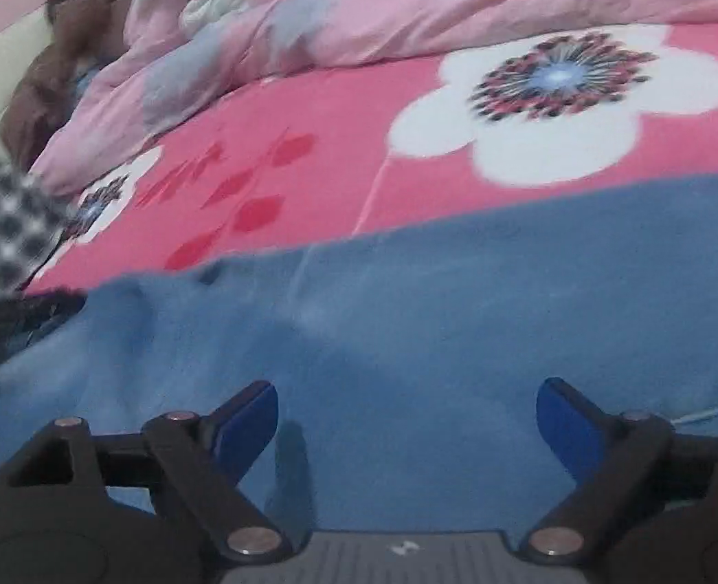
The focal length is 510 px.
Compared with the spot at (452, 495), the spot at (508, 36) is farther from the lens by twenty-four centimetres.
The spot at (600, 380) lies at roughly fifteen centimetres from the camera.
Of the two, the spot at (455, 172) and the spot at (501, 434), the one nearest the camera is the spot at (501, 434).
